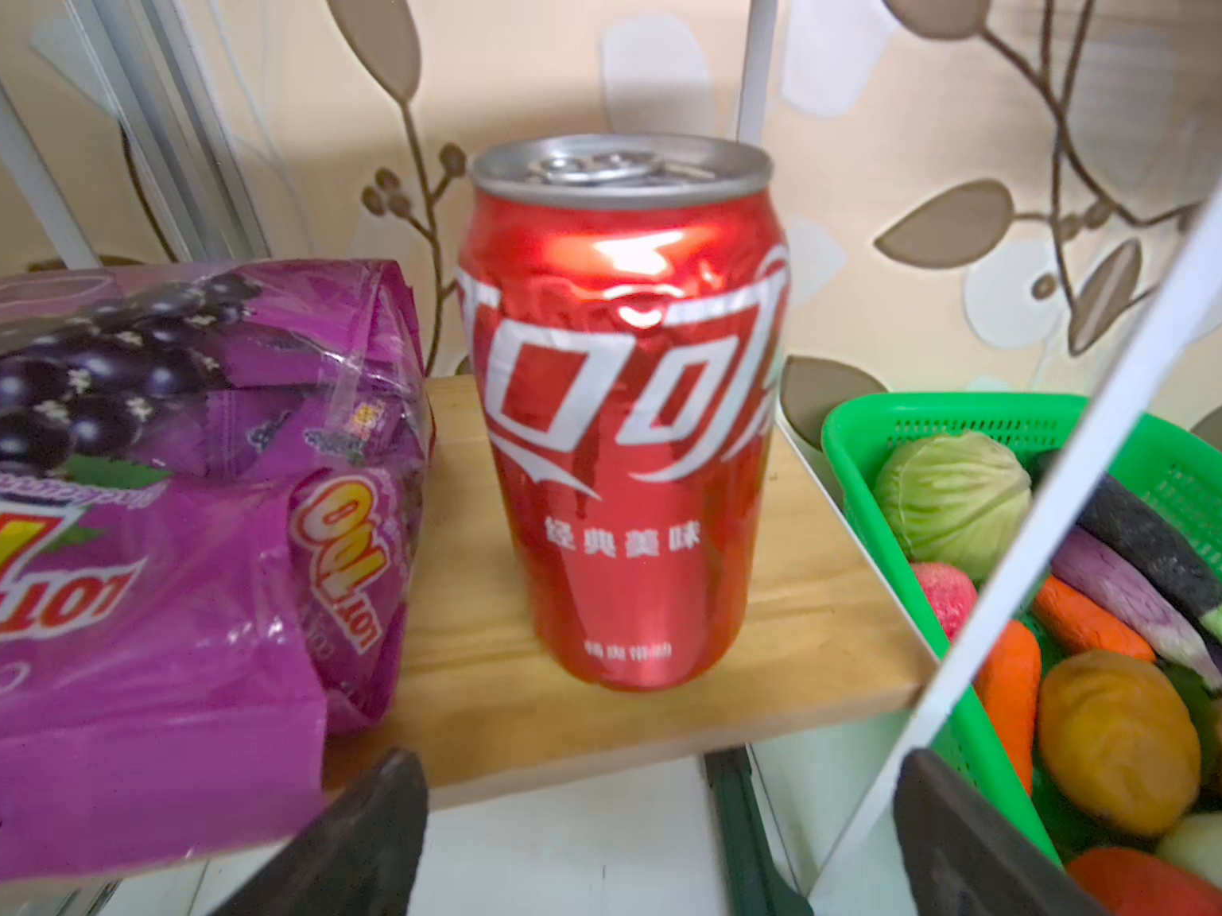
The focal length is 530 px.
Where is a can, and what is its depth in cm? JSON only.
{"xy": [618, 414], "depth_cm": 8.9}
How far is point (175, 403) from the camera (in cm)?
13.4
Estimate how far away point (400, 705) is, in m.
0.141
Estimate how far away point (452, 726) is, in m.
0.138
